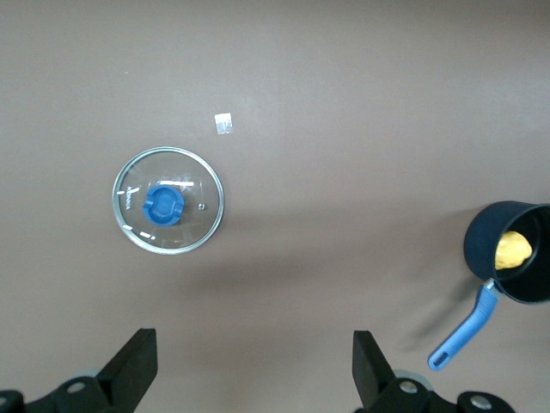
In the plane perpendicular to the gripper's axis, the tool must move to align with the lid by 15.8 centimetres left and 6.0 centimetres up.
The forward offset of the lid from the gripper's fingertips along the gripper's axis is 34.8 centimetres.
